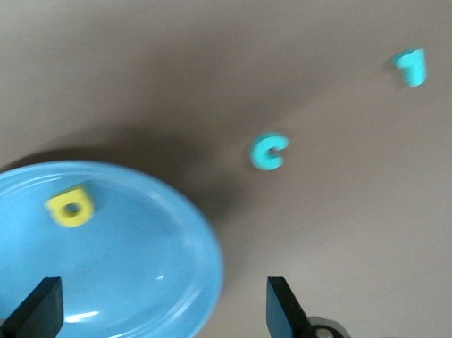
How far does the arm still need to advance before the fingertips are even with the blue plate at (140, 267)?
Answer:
9 cm in the pointing direction.
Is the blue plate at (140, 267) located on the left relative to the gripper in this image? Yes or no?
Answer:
yes
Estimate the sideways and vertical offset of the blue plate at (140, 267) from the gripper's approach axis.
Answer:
Shift 2 cm left and 3 cm down.
